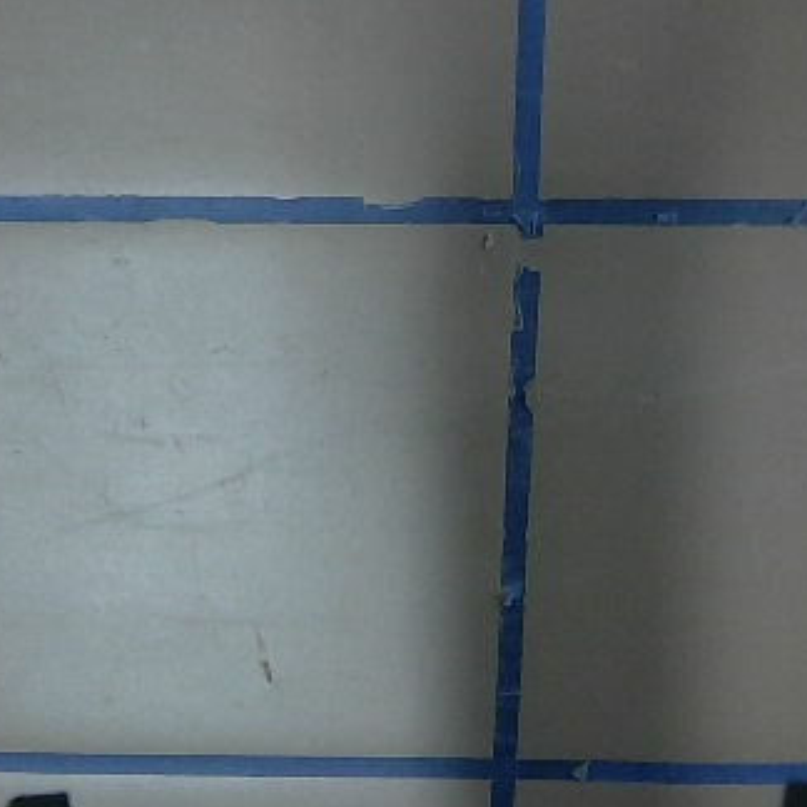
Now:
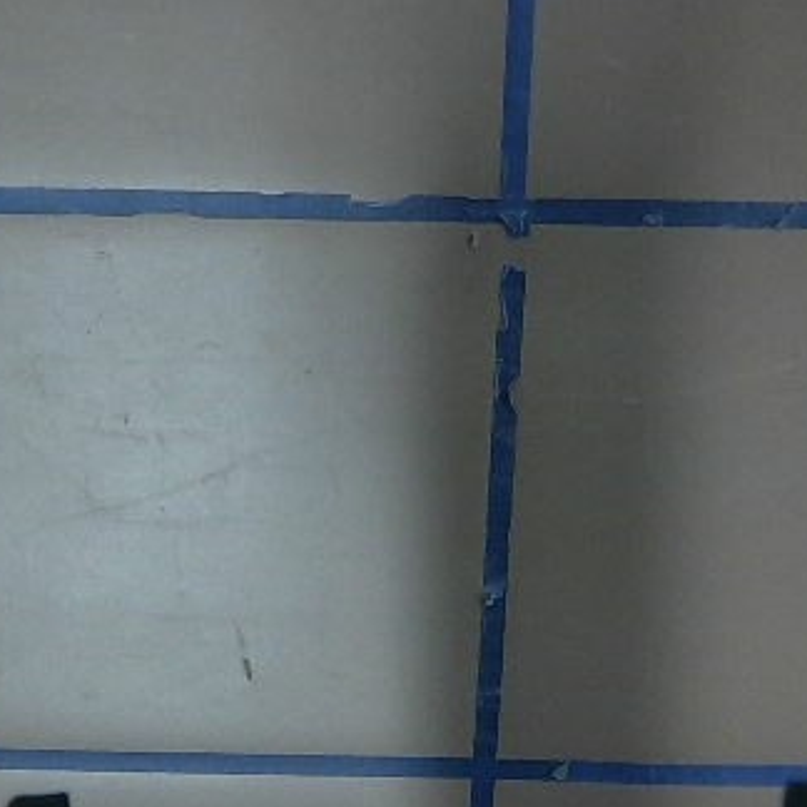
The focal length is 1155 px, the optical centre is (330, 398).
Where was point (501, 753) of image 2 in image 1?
[521, 754]
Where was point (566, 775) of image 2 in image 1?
[586, 776]
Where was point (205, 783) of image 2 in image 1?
[226, 786]
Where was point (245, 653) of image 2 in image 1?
[264, 656]
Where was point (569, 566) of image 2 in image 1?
[586, 566]
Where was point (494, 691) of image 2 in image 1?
[513, 691]
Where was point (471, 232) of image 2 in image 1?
[486, 233]
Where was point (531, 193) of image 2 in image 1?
[544, 193]
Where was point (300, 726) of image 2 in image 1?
[319, 728]
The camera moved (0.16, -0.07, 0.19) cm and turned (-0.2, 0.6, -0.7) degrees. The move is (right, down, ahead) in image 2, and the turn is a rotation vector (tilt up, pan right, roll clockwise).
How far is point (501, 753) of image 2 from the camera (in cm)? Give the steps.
Match in image 1: (521, 754)
Lens distortion: small
With the camera's turn undone = (521, 754) rotated by (0.2, -0.6, 0.7) degrees = (504, 751)
Parallax in x = 504 - 501 = 3 px, too small to triangulate
Estimated depth ≈ 49.9 cm
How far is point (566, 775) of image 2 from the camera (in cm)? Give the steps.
Match in image 1: (586, 776)
Lens distortion: small
With the camera's turn undone = (586, 776) rotated by (0.2, -0.6, 0.7) degrees = (568, 774)
Parallax in x = 568 - 566 = 2 px, too small to triangulate
Estimated depth ≈ 50.1 cm
